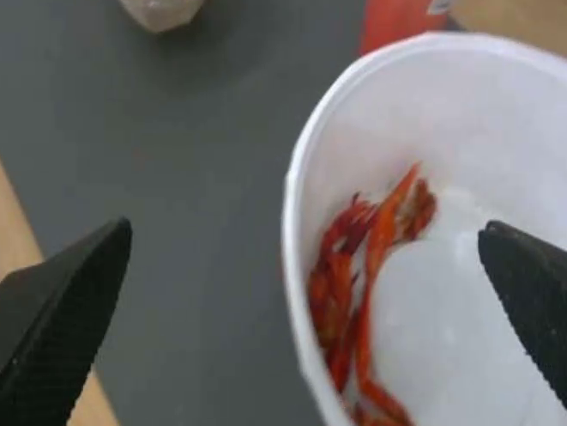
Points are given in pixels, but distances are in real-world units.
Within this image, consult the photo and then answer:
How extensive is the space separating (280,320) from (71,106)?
0.689 feet

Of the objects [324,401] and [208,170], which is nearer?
[324,401]

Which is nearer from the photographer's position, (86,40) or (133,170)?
(133,170)

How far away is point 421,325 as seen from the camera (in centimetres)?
28.0

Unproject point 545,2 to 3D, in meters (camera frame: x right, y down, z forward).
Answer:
(0.278, -0.168, 0.457)

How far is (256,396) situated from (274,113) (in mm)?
174

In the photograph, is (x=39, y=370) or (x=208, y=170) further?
(x=208, y=170)

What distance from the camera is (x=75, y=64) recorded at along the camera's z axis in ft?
1.134

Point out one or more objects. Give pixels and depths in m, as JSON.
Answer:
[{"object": "white bowl", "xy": [491, 146], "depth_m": 0.291}]

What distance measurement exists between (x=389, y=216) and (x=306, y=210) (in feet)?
0.303

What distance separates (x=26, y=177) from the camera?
0.968ft

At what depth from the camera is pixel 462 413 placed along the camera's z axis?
0.259 m

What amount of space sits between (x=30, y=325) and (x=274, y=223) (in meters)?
0.231

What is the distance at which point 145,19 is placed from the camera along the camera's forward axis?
352 mm

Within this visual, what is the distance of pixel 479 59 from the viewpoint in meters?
0.264

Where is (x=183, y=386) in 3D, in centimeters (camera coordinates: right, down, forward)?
(-6.0, 7.9, 24.7)

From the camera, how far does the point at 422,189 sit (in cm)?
31.0

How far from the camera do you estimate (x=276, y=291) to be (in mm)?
280
